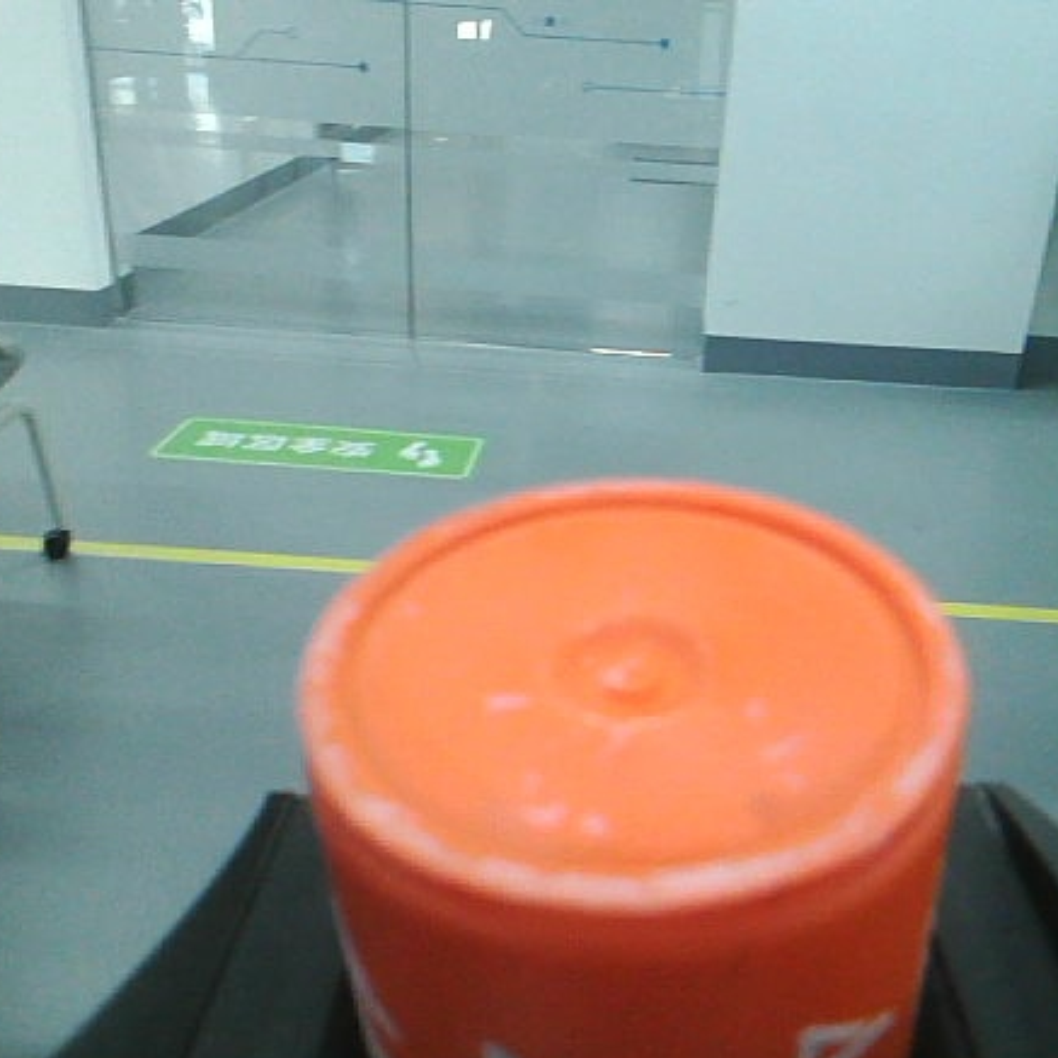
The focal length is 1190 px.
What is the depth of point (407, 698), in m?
0.08
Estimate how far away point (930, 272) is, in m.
3.58
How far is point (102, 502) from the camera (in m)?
2.57
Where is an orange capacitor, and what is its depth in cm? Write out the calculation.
Location: (635, 800)
Edges: (315, 821), (950, 821)
Size in the image = 950 - 315 = 635 px
True size ≈ 4.1 cm
Distance from the camera = focal length · true size / size in the image = 1190 · 4.1 / 635 = 7.7 cm
